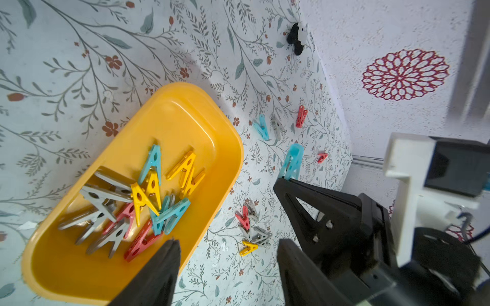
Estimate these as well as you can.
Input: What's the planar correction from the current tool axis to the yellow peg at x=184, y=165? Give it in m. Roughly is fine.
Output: Move 0.07 m left and 0.05 m down.
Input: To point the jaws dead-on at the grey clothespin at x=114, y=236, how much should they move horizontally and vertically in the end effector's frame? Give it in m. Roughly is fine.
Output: Go 0.15 m left and 0.10 m down.
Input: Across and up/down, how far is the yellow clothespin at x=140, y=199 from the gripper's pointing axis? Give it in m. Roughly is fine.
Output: Shift 0.12 m left and 0.07 m down.
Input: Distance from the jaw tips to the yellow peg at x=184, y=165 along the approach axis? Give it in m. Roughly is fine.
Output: Estimated 0.17 m.
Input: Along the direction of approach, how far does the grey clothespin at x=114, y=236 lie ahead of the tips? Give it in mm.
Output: 86 mm forward.
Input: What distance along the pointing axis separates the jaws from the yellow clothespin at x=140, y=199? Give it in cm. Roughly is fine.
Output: That'd be 11 cm.
